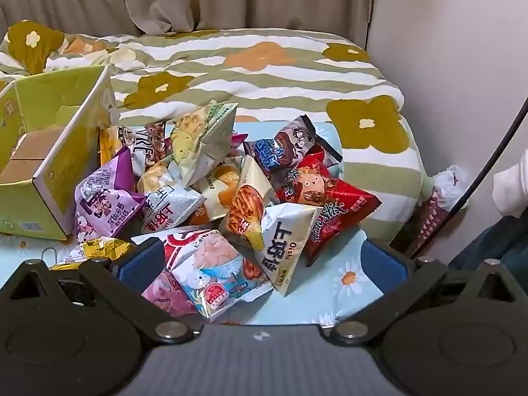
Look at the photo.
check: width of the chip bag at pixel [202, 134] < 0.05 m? No
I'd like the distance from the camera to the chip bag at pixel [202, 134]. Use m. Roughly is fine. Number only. 0.37
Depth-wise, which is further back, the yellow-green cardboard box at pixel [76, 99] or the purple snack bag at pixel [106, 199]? yellow-green cardboard box
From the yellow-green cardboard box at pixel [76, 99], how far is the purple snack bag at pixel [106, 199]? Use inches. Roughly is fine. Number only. 12
